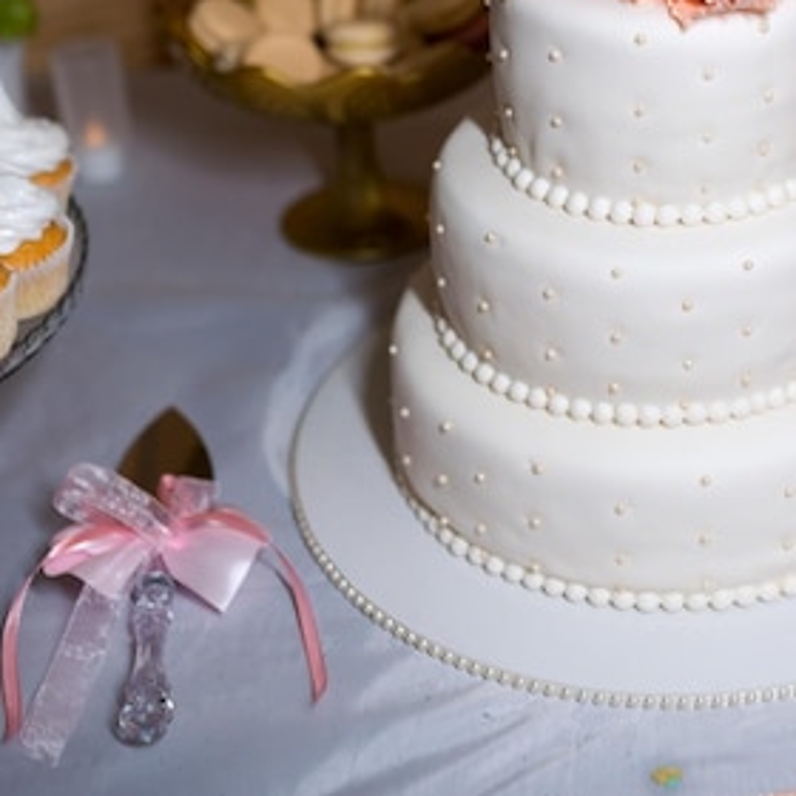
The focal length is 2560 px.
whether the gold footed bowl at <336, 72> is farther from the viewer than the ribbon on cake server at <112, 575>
Yes
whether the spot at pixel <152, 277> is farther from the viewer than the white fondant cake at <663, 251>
Yes
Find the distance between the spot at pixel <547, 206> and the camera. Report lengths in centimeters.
129.8 cm
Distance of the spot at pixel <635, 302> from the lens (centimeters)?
126.9 cm
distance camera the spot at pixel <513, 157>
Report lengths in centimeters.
131.9 cm
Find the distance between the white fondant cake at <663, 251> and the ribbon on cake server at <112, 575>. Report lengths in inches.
13.0 in
